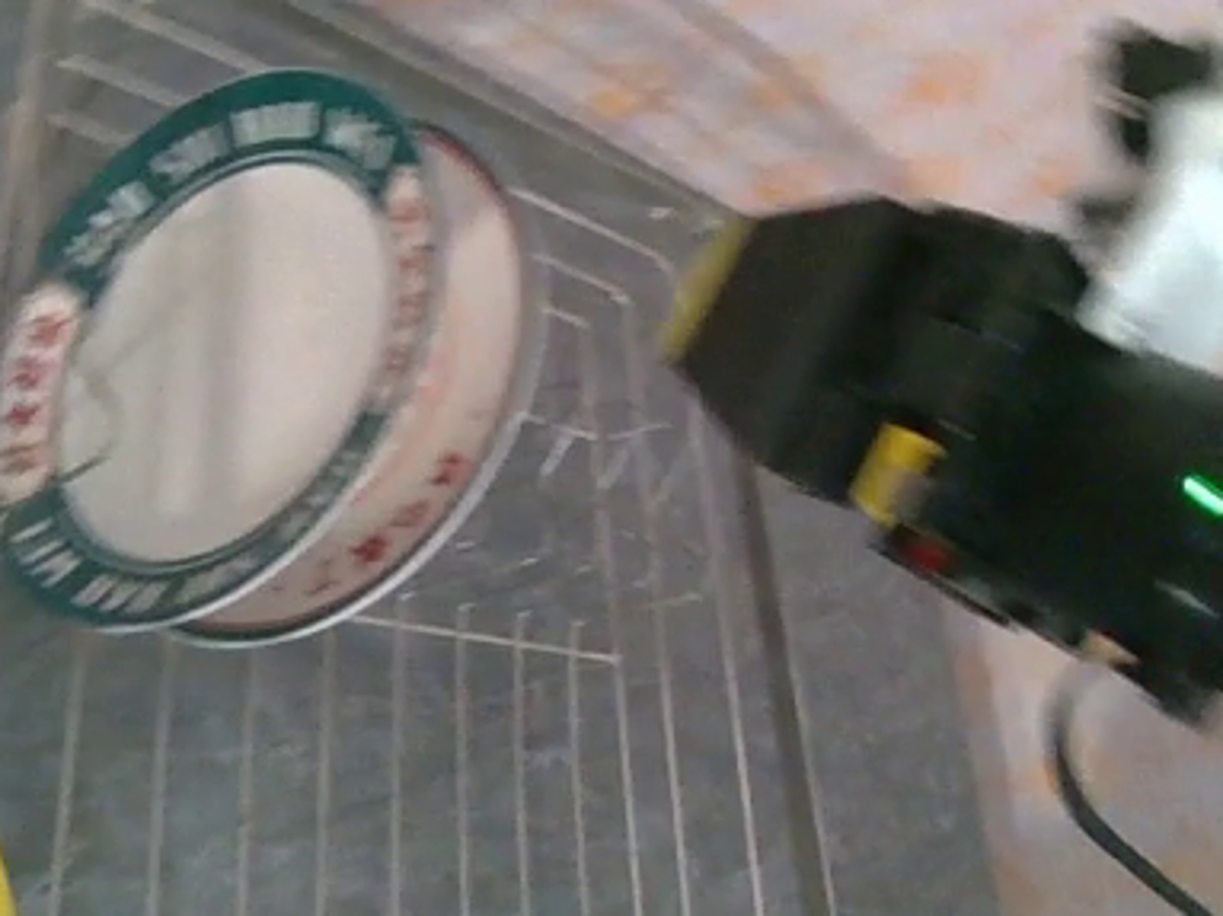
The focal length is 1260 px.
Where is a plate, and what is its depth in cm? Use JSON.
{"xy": [215, 346], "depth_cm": 38.7}
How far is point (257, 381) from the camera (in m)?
0.373
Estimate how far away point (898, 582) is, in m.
0.800
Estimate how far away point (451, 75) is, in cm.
66.5
